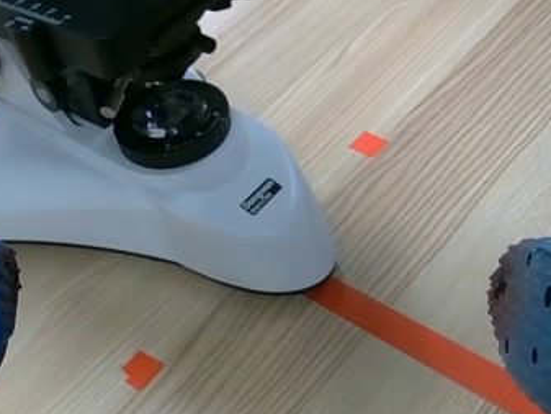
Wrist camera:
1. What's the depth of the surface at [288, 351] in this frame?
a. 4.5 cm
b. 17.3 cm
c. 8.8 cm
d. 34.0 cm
d. 34.0 cm
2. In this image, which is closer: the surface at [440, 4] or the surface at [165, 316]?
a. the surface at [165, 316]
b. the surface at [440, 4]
a. the surface at [165, 316]
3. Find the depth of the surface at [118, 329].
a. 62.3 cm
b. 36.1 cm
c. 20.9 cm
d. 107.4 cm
b. 36.1 cm
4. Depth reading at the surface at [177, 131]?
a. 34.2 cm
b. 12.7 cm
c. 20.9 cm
a. 34.2 cm
